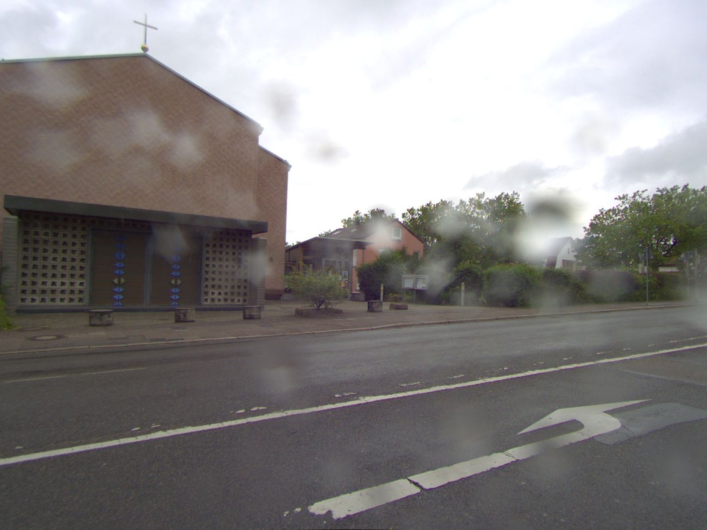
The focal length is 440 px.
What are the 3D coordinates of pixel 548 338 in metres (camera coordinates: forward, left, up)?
(9.79, -4.36, -1.58)

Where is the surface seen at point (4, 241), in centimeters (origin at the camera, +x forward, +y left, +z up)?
(1493, 1203, 76)

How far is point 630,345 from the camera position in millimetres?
8595

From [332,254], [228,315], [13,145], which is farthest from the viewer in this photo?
[332,254]

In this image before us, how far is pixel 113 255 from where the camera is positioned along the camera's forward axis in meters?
17.9

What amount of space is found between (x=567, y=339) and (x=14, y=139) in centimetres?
2263

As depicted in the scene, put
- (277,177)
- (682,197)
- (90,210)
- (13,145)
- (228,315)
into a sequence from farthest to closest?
(682,197)
(277,177)
(13,145)
(90,210)
(228,315)

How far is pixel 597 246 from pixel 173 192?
47506 mm

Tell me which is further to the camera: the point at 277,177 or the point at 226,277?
the point at 277,177

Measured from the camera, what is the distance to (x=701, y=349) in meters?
8.48

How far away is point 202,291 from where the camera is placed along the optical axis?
64.7 feet

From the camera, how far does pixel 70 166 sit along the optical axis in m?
20.0

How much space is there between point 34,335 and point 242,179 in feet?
52.4

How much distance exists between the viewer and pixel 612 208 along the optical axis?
177 ft

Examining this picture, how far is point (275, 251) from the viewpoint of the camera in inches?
1113

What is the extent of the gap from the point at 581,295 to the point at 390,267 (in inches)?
454

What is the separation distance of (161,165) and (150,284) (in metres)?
6.77

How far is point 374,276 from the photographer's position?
30.0 metres

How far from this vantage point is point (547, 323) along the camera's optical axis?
12916mm

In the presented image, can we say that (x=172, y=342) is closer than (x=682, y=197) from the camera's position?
Yes

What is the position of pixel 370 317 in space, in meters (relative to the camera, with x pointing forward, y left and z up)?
(14.70, -0.57, -1.72)

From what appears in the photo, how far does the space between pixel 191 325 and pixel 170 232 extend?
847cm

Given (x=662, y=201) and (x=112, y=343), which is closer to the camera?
(x=112, y=343)
